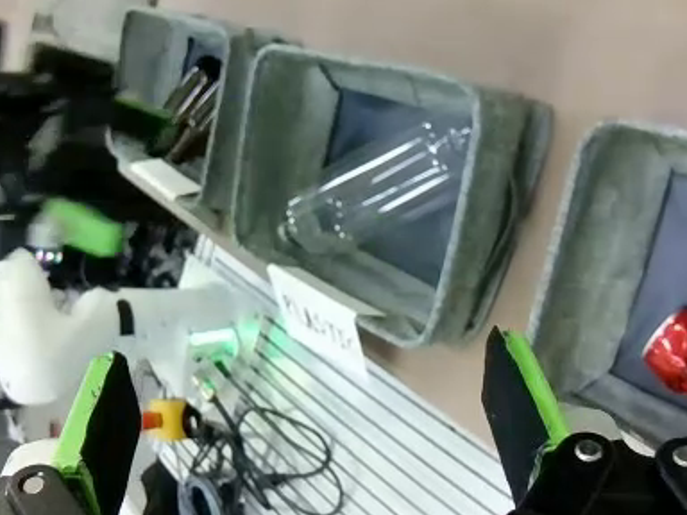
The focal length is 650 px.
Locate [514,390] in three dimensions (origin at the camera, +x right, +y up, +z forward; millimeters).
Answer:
(34, -26, 125)

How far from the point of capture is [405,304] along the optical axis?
0.623m

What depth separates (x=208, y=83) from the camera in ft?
2.743

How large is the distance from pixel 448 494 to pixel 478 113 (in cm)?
49.5

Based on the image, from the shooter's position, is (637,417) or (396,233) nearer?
(637,417)

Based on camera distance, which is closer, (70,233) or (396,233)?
(70,233)

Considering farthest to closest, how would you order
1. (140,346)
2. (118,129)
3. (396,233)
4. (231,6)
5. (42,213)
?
(140,346), (231,6), (396,233), (118,129), (42,213)

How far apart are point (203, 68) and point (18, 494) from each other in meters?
0.820

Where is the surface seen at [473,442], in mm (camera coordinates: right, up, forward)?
(153, -217, 737)

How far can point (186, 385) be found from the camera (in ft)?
3.427

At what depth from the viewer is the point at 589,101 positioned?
1.672 feet

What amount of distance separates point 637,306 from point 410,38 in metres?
0.353

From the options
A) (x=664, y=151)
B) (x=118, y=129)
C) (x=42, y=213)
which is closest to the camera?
(x=42, y=213)

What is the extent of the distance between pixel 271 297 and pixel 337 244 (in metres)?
0.327

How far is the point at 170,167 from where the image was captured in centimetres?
86.3

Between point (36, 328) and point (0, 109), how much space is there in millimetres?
564

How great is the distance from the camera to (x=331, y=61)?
0.598m

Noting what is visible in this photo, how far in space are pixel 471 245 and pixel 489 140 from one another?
0.278 ft

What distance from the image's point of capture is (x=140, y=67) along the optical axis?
0.891 m

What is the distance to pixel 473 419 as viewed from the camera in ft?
1.911

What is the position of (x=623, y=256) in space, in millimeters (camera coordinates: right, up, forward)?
(213, -2, 467)

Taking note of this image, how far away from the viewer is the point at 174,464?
1167mm

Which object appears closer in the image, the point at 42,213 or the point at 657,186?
the point at 42,213
